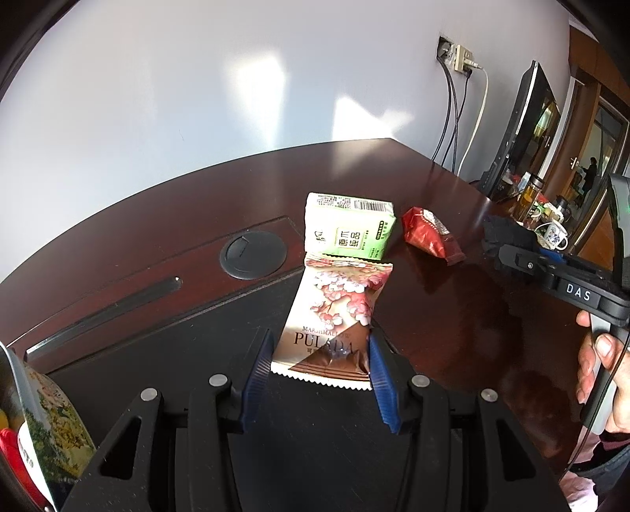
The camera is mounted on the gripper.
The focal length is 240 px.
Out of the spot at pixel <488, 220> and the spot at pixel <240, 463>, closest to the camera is the spot at pixel <240, 463>.
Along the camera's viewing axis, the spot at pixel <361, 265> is 14.0 centimetres out.
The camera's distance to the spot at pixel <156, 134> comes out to 25.2 centimetres.
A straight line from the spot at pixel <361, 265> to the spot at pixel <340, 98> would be 38.8 centimetres long.
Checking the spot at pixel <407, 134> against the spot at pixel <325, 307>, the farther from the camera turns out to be the spot at pixel <407, 134>.
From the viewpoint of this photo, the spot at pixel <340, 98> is 36.3 centimetres away.
